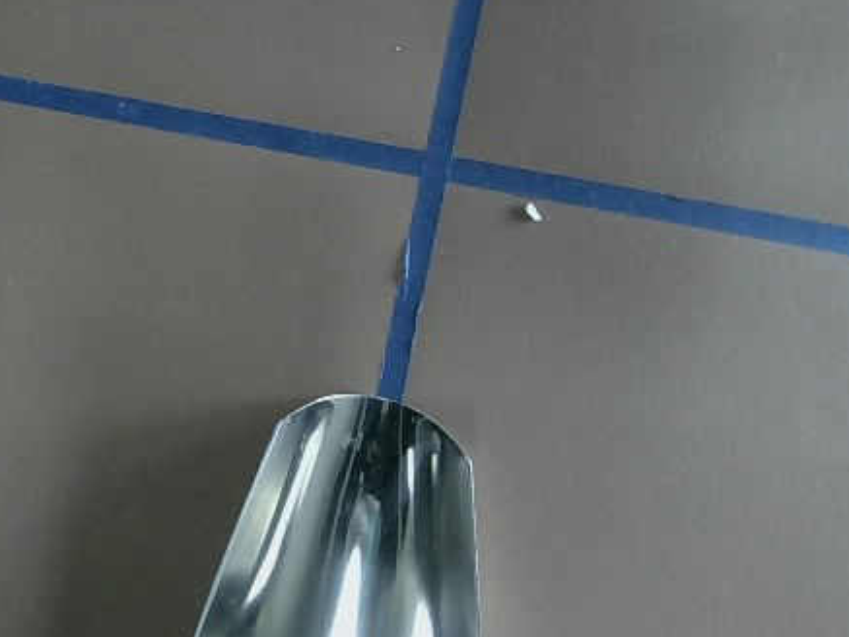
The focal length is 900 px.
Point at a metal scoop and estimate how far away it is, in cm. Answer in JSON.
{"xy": [339, 630], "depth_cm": 30.9}
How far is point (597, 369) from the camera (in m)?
0.33
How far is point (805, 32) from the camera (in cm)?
32.8
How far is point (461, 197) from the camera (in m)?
0.34
